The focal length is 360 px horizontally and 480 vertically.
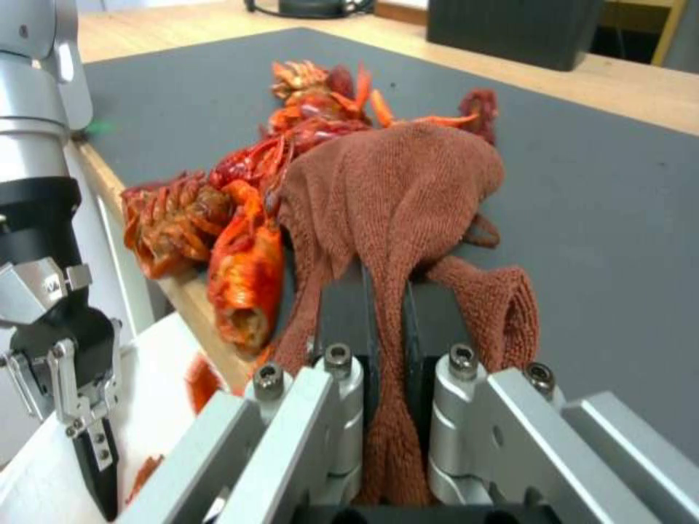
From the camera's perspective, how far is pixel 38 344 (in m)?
0.238

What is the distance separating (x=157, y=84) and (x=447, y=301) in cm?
40.7

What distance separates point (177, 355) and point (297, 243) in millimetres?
191

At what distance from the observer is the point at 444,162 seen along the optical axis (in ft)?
0.482

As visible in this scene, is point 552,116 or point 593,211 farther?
point 552,116

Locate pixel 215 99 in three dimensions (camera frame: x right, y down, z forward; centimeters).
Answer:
(-13.7, -12.7, 36.1)

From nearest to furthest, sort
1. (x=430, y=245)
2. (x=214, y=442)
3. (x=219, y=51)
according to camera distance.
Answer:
1. (x=214, y=442)
2. (x=430, y=245)
3. (x=219, y=51)

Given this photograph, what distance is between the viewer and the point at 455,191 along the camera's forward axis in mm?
141

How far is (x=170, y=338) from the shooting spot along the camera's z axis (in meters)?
0.292

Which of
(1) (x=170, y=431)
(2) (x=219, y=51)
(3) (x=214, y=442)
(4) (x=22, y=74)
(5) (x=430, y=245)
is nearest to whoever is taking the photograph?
(3) (x=214, y=442)

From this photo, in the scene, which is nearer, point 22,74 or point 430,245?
point 430,245

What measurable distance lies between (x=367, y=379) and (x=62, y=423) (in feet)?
0.830

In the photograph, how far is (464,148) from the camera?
6.34 inches

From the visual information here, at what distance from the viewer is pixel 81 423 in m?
0.247

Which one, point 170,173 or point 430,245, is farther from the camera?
point 170,173

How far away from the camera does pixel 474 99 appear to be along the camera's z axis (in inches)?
11.98

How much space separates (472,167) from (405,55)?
406 mm

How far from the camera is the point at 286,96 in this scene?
0.344m

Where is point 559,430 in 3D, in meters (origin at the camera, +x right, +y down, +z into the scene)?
(0.037, 0.022, 0.062)

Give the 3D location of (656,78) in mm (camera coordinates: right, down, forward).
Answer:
(436, -199, 500)

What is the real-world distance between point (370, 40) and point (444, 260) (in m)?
0.539

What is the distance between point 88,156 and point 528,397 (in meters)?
0.319

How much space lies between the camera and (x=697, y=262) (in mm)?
202
